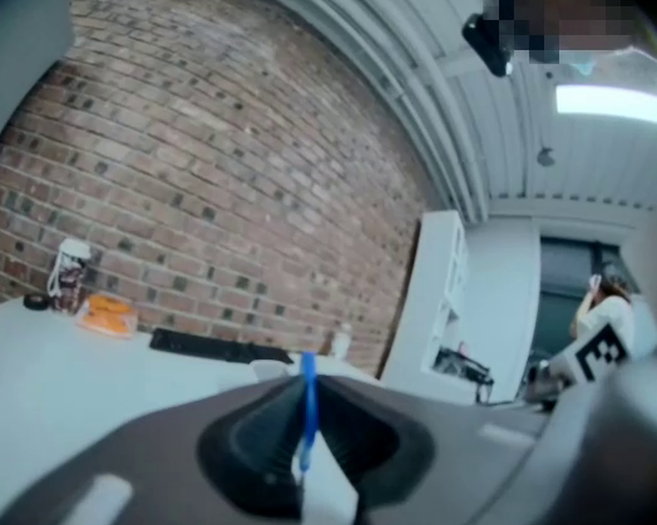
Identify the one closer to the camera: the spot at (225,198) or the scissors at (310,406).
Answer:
Pretty sure it's the scissors at (310,406).
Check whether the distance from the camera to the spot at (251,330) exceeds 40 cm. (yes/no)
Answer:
Yes.
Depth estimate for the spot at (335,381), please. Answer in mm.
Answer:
About 92 mm.
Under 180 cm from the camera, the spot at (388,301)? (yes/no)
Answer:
Yes.
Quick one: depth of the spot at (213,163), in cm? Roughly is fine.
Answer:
Looks like 51 cm.
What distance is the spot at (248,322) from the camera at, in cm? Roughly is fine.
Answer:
Approximately 61 cm.
